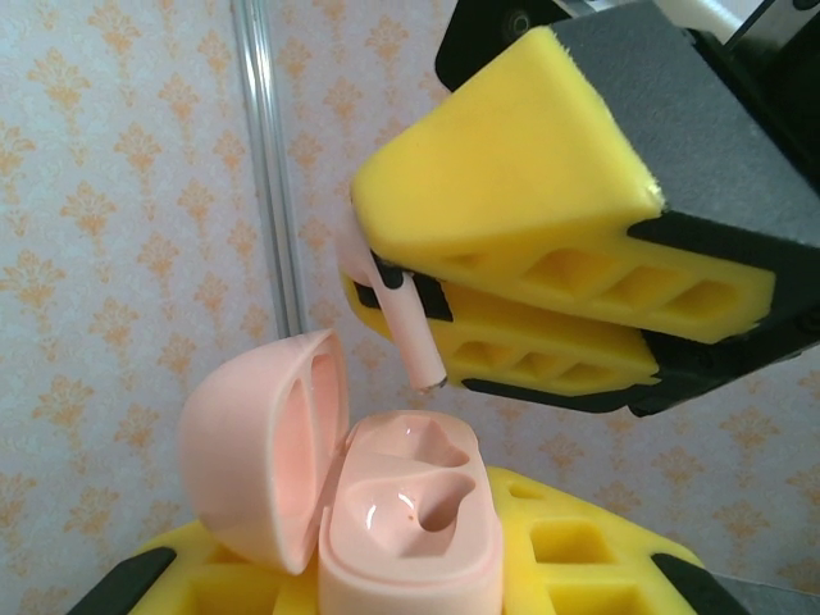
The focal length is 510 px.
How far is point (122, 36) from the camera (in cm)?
53.8
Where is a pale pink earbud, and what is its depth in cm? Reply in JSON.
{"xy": [409, 332], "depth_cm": 7.6}
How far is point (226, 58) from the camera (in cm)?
67.2
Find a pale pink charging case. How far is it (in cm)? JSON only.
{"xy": [409, 519], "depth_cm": 6.2}
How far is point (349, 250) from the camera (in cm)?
7.8
